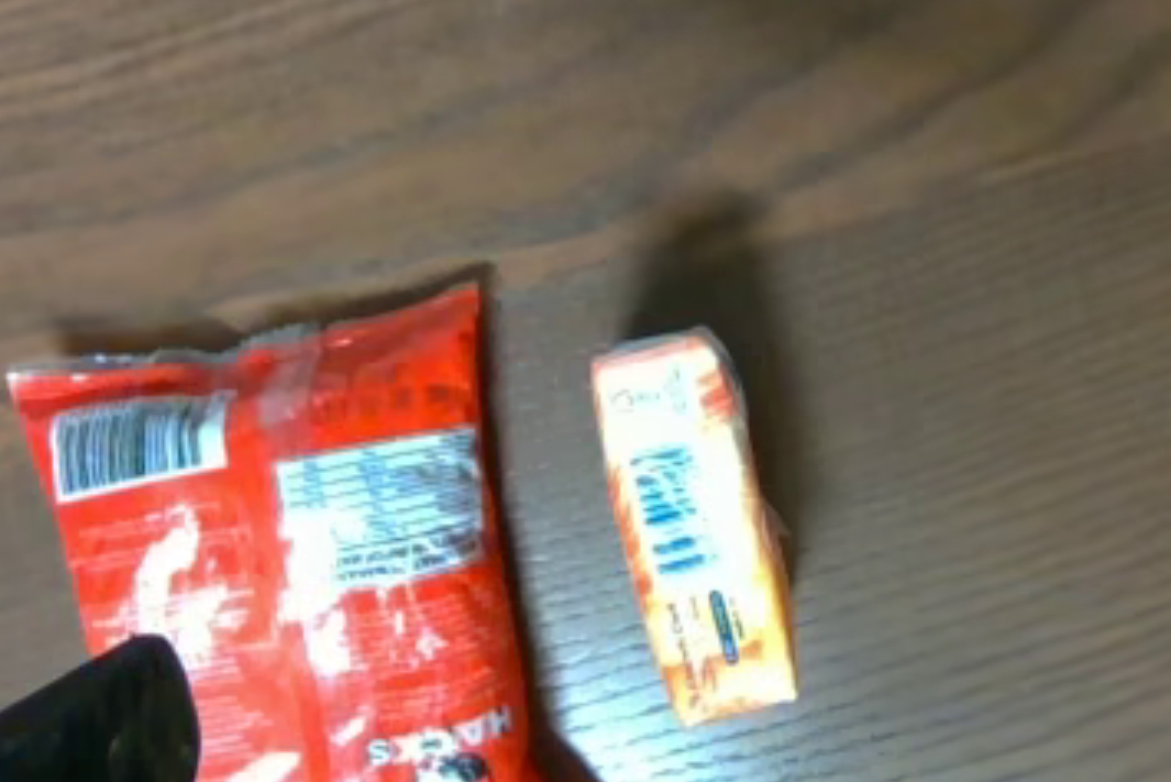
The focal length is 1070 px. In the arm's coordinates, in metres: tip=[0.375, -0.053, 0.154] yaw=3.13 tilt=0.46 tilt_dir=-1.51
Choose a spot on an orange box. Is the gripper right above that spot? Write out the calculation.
Orange box: pixel (687, 503)
Spot straight below the gripper: (725, 517)
Error right in the picture ≈ -0.008 m
Error up in the picture ≈ 0.002 m
Picture right, in the arm's axes = (cos(yaw), sin(yaw)) = (cos(3.13), sin(3.13)) = (-1.000, 0.012)
Picture up, in the arm's axes = (-sin(yaw), cos(yaw)) = (-0.012, -1.000)
Move = error right * picture right + error up * picture up = -0.008 * (-1.000, 0.012) + 0.002 * (-0.012, -1.000) = (0.008, -0.002) m
Target = tip + move = (0.375, -0.053) + (0.008, -0.002) = (0.383, -0.055) m
Length of the move = sqrt(0.008^2 + (-0.002)^2) = 0.008 m
Lined up (within 0.02 m)? 0.008 < 0.02, so yes
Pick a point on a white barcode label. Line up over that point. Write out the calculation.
White barcode label: pixel (143, 440)
Spot straight below the gripper: (725, 517)
Error right in the picture ≈ -0.129 m
Error up in the picture ≈ 0.011 m
Picture right, in the arm's axes = (cos(yaw), sin(yaw)) = (cos(3.13), sin(3.13)) = (-1.000, 0.012)
Picture up, in the arm's axes = (-sin(yaw), cos(yaw)) = (-0.012, -1.000)
Move = error right * picture right + error up * picture up = -0.129 * (-1.000, 0.012) + 0.011 * (-0.012, -1.000) = (0.129, -0.013) m
Target = tip + move = (0.375, -0.053) + (0.129, -0.013) = (0.504, -0.066) m
Length of the move = sqrt(0.129^2 + (-0.013)^2) = 0.130 m
Lined up before moving (within 0.02 m)? 0.130 >= 0.02, so no
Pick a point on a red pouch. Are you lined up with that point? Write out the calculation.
Red pouch: pixel (262, 473)
Spot straight below the gripper: (725, 517)
Error right in the picture ≈ -0.101 m
Error up in the picture ≈ 0.004 m
Picture right, in the arm's axes = (cos(yaw), sin(yaw)) = (cos(3.13), sin(3.13)) = (-1.000, 0.012)
Picture up, in the arm's axes = (-sin(yaw), cos(yaw)) = (-0.012, -1.000)
Move = error right * picture right + error up * picture up = -0.101 * (-1.000, 0.012) + 0.004 * (-0.012, -1.000) = (0.101, -0.005) m
Target = tip + move = (0.375, -0.053) + (0.101, -0.005) = (0.476, -0.058) m
Length of the move = sqrt(0.101^2 + (-0.005)^2) = 0.101 m
Lined up (within 0.02 m)? 0.101 >= 0.02, so no
